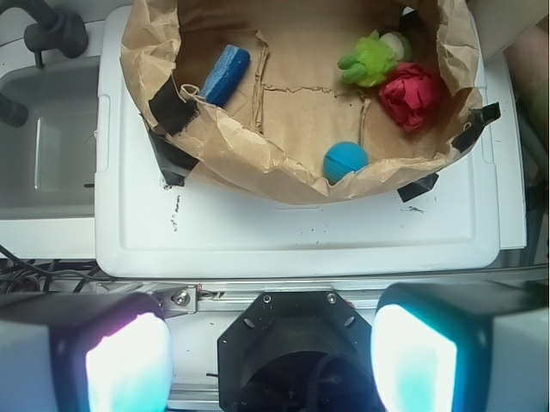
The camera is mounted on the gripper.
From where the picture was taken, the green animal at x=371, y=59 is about 25 cm away.
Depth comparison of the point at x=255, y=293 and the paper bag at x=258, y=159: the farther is the point at x=255, y=293.
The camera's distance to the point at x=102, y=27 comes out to 31 cm.
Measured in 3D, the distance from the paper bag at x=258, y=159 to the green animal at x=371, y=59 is 17 cm.
